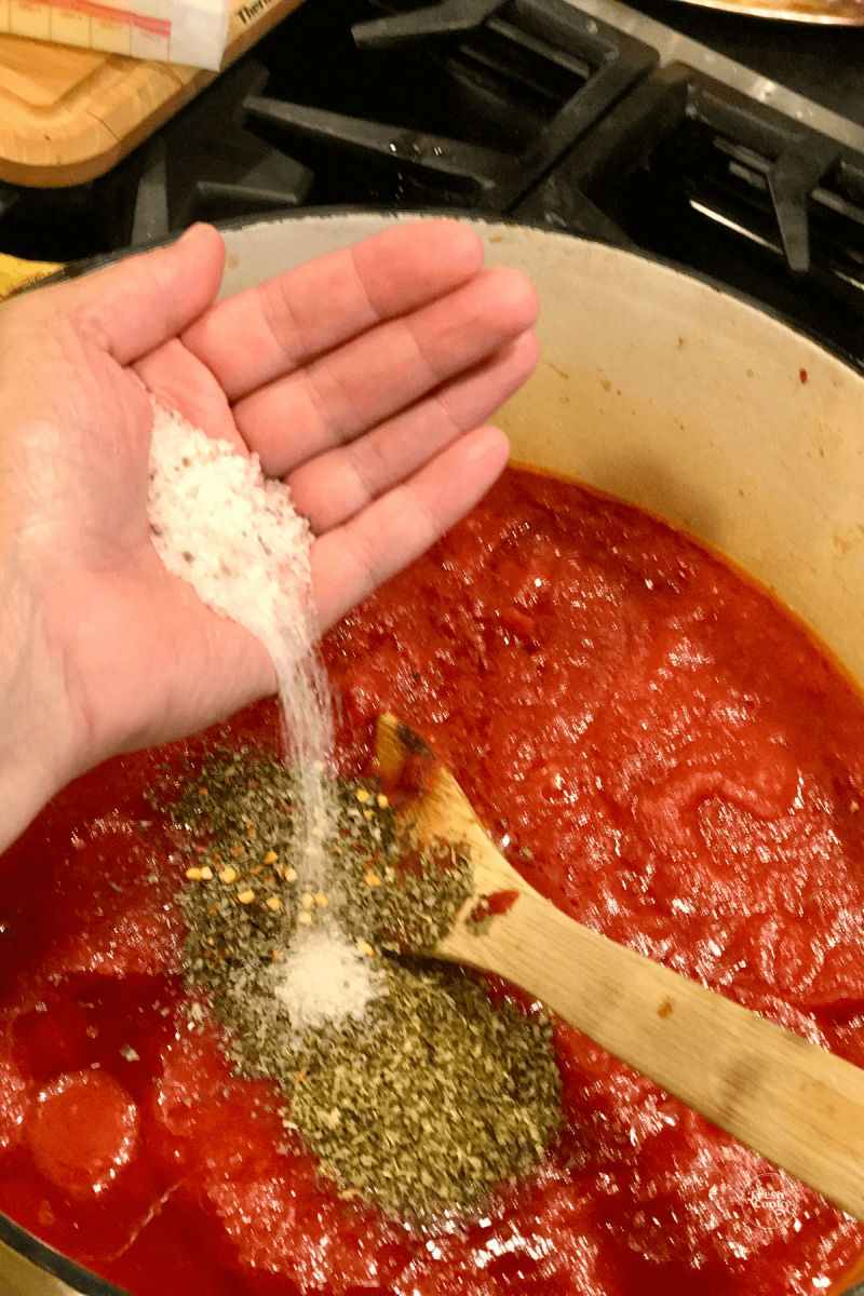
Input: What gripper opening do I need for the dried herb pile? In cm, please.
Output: Something like 7.7 cm.
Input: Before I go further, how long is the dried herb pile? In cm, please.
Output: 13.5 cm, roughly.
